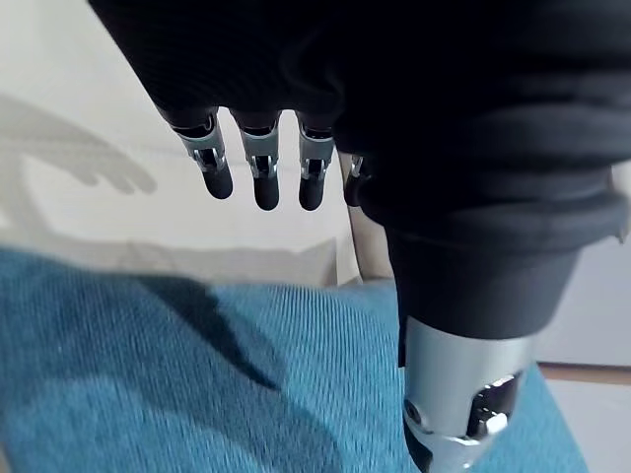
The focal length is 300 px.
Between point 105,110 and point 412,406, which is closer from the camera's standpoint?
point 412,406

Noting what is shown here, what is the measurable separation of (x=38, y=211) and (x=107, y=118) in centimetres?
8.4

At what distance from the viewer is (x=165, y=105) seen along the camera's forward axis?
0.285ft

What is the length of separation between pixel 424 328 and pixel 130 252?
234mm

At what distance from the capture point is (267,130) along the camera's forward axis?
0.442 ft

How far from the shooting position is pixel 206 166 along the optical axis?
146 mm

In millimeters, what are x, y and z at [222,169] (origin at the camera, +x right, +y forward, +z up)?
(-52, 154, 39)

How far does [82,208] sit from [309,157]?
172mm

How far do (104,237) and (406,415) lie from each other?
23.2 centimetres

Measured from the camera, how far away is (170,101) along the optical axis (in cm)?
8.4

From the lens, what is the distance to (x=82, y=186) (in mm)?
210

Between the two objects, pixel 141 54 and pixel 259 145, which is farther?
pixel 259 145

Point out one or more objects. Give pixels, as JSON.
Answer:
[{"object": "blue cloth", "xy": [197, 384]}]

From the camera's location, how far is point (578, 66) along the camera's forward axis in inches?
1.57

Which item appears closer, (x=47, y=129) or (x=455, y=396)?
(x=455, y=396)

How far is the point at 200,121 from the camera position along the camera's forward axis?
11.0cm

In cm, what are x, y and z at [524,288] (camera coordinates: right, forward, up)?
(3.9, 5.8, -0.8)

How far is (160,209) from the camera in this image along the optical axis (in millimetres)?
250
